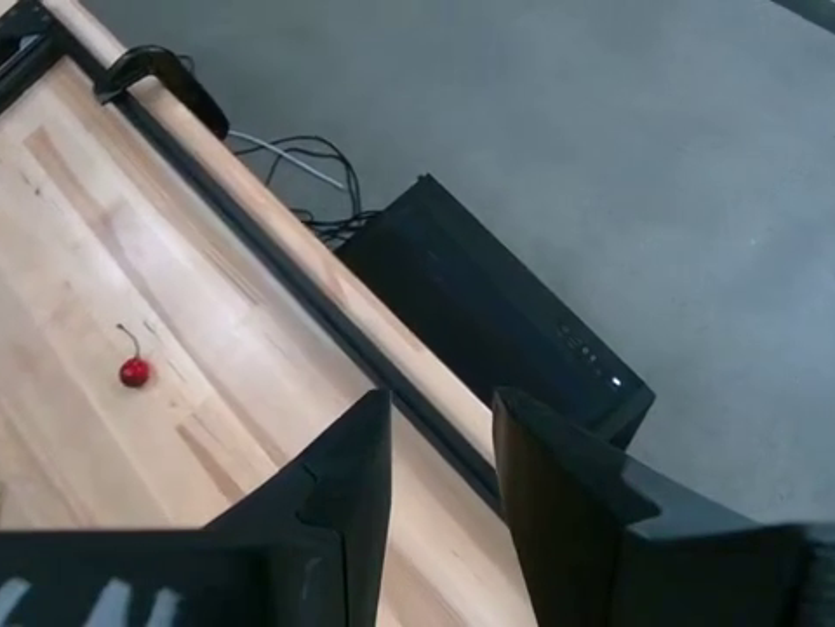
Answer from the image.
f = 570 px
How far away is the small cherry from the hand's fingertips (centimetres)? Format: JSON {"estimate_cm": 41.6}
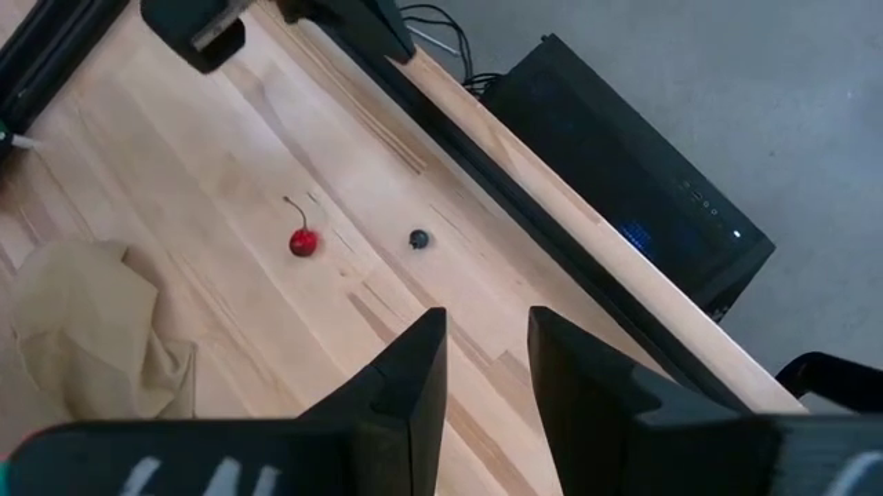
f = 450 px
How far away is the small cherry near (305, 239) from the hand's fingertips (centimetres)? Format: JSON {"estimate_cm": 29.5}
